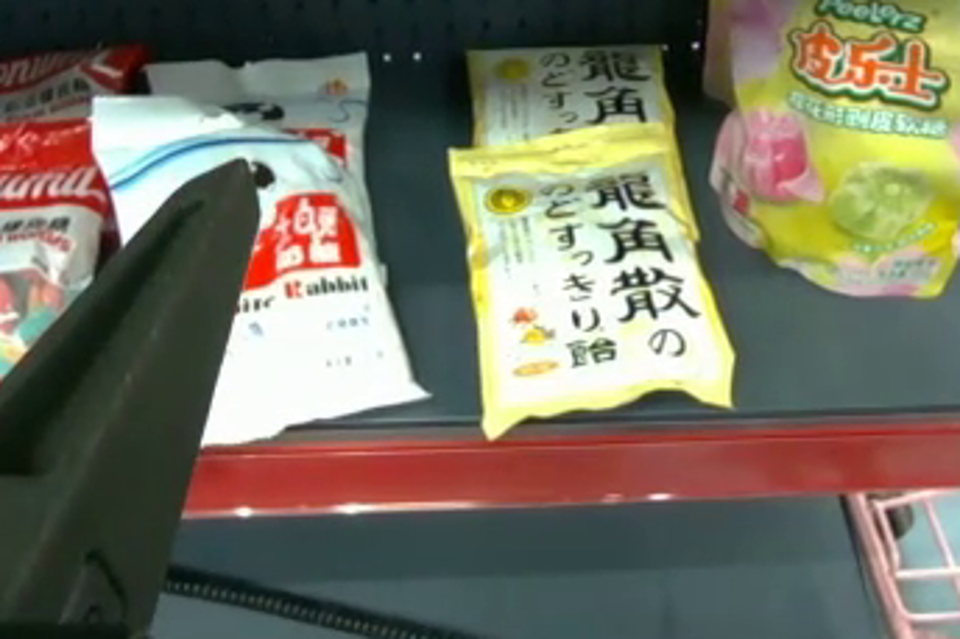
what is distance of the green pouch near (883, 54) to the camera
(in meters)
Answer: ~0.413 meters
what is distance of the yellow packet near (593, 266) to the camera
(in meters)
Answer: ~0.467 meters
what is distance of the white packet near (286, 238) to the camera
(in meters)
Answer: ~0.439 meters
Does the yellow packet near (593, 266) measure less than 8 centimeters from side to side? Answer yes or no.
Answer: no
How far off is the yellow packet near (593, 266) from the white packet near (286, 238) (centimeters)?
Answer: ~15.1 centimeters
